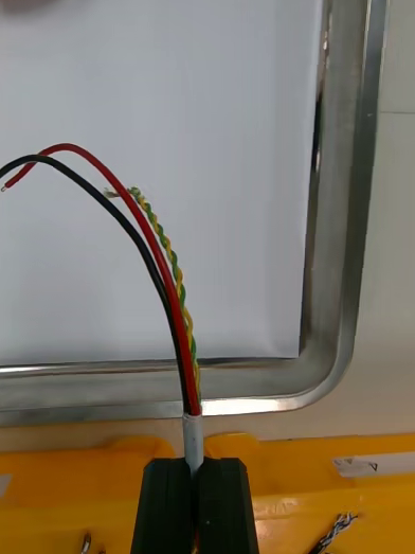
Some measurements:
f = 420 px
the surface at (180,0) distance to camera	8.3 inches
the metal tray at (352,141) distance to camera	8.6 inches
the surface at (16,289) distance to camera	9.5 inches
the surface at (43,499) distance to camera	8.7 inches
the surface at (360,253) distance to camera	9.1 inches
